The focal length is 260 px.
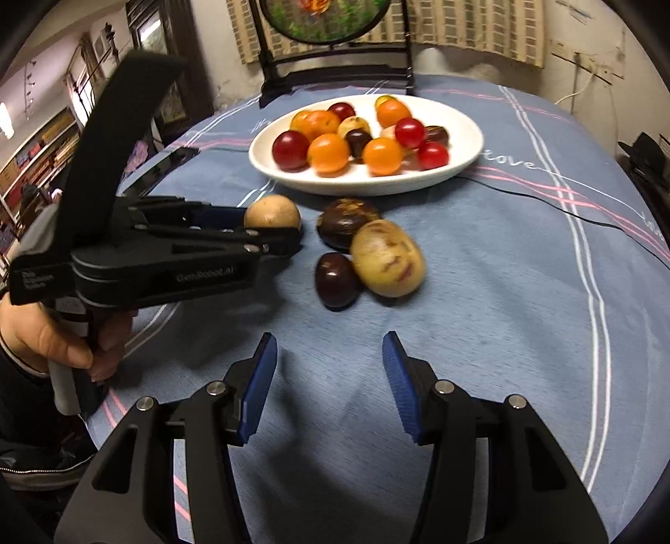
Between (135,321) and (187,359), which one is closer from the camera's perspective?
(187,359)

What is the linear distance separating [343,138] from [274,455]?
0.273 m

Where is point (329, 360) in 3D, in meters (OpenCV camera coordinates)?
(-0.001, 0.047, 0.132)

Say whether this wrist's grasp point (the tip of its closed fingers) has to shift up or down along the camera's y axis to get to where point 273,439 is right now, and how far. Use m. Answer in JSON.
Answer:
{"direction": "down", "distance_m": 0.047}

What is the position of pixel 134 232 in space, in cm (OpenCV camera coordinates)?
(-8.1, -1.7, 8.3)

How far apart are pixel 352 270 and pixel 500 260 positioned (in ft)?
0.343

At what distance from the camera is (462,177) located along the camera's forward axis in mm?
211

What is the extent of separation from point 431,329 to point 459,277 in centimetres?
4.0

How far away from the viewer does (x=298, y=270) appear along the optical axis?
175 millimetres

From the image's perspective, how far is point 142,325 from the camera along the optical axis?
165 millimetres

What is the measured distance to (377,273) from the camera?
0.421ft

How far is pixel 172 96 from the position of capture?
1152mm

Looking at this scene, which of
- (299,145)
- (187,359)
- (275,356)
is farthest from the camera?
(299,145)

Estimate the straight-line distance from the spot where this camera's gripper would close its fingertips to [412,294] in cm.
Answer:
5.6

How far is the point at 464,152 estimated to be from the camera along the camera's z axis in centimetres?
21.1

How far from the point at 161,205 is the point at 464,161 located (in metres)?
0.226

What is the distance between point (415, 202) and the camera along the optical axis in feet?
0.638

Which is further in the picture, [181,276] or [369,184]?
[369,184]

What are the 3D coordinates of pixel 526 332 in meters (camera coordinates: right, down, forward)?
(0.114, 0.034, 0.116)

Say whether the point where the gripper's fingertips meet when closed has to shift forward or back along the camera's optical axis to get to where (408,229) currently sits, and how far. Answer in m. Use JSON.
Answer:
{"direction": "forward", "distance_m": 0.049}

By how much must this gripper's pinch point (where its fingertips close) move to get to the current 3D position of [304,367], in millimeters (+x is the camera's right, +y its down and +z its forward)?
(-16, 14, 2)

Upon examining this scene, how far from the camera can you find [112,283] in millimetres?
68

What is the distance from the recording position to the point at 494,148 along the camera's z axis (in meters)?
0.239

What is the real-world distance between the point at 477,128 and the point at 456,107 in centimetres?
18.6

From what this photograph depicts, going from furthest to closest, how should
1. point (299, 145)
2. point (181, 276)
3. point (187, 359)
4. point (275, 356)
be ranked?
1. point (299, 145)
2. point (187, 359)
3. point (275, 356)
4. point (181, 276)

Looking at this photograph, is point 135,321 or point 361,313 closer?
point 361,313

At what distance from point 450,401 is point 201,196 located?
0.308m
